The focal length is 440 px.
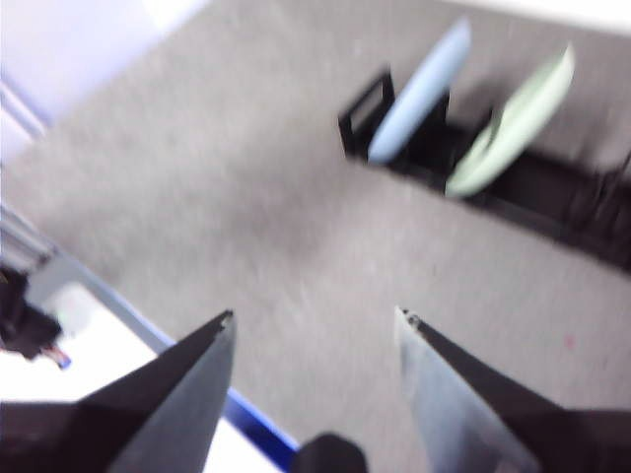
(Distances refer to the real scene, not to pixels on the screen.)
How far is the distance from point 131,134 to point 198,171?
17.8cm

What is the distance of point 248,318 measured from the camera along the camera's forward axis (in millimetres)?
559

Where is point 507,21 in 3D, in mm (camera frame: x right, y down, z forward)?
(312, -364, 759)

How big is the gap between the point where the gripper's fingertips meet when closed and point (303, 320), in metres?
0.429

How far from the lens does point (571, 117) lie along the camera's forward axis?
62.4cm

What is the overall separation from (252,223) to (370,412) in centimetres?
30.2

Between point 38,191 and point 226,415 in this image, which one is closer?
point 226,415

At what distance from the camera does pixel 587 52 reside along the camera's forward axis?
26.86 inches

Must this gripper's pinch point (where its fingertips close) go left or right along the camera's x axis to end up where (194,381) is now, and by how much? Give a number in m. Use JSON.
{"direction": "left", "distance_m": 0.028}

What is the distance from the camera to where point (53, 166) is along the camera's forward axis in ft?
2.568

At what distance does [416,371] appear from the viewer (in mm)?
115

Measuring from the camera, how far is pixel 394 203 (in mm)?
609

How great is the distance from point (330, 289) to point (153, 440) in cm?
48.5

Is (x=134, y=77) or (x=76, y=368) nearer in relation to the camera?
(x=76, y=368)

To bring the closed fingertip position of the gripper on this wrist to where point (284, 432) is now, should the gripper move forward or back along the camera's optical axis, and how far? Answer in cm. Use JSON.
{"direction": "forward", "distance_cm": 35.8}

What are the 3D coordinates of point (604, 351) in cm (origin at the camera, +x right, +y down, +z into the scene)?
(29.2, 12.1, 46.3)

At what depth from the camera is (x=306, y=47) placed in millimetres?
827

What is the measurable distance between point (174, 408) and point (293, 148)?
2.092 ft

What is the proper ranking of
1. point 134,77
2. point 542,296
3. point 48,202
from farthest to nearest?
point 134,77 → point 48,202 → point 542,296

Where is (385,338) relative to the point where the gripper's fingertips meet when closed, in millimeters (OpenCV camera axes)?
(70, 90, 390)

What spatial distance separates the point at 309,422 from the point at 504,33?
0.679 metres

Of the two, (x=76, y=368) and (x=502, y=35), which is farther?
(x=502, y=35)

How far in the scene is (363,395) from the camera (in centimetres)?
48.6

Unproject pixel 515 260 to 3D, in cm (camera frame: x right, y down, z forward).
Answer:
(22.9, 3.1, 53.2)

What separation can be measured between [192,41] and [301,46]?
240 mm

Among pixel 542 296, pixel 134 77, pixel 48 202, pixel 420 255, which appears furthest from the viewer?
pixel 134 77

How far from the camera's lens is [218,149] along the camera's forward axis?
729 mm
